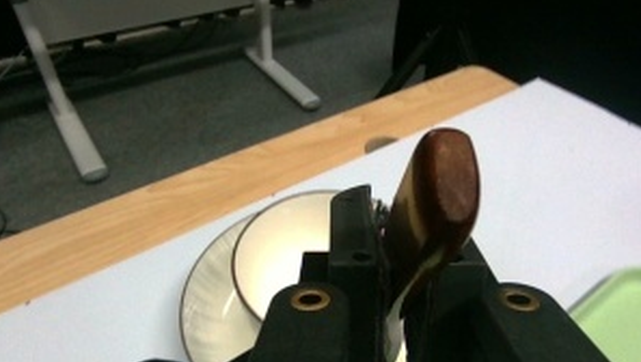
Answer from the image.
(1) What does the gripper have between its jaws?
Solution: It is holding something with a glossy brown, wood-like handle.
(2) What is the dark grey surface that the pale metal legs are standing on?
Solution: A carpeted floor
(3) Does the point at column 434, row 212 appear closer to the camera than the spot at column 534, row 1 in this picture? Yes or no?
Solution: yes
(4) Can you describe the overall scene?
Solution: A black robot gripper is over a table with a white top and a wooden edge. Cream dishes with dark rims sit partly behind the gripper, and a light green item is at the right edge. Pale metal furniture legs are visible in the background.
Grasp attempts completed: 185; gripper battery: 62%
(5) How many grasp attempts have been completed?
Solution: 185 grasp attempts have been completed.
